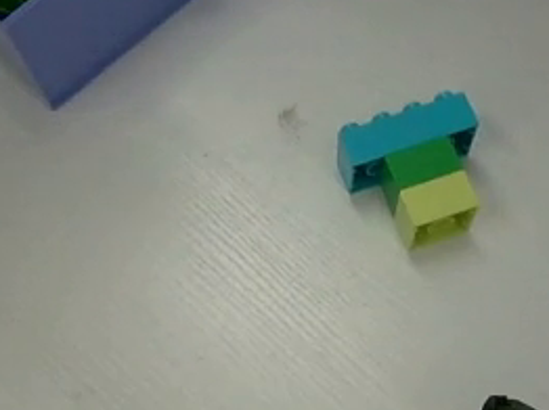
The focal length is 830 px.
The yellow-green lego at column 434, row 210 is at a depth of thirty-seven centimetres.
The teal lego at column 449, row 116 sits thirty-eight centimetres from the camera.
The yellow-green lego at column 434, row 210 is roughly four centimetres across.
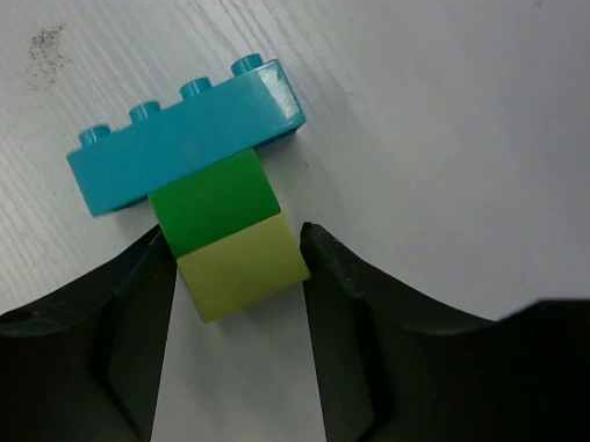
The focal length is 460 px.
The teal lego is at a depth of twelve centimetres.
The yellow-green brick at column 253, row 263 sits twelve centimetres from the camera.
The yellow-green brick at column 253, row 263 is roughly two centimetres across.
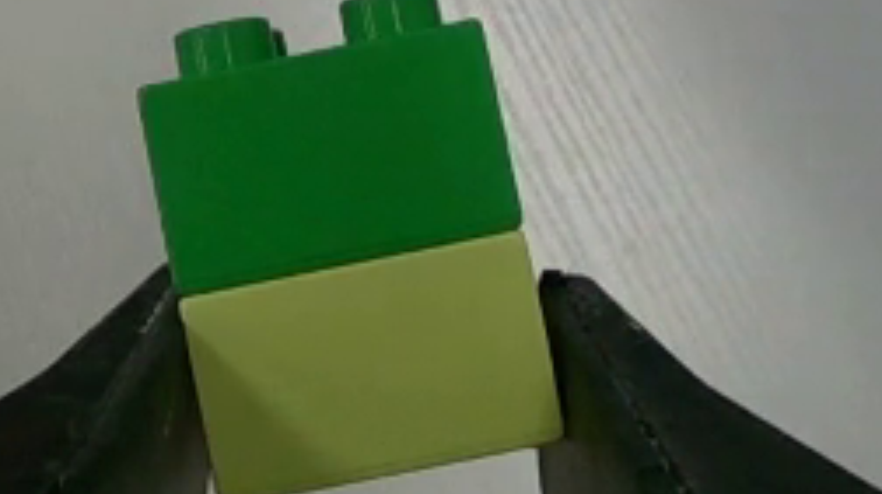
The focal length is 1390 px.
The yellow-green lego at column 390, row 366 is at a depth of twelve centimetres.
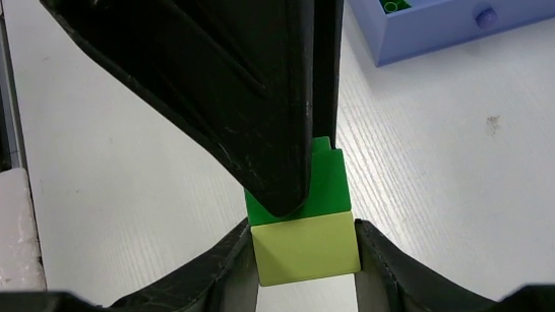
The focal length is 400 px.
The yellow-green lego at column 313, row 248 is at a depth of twelve centimetres.
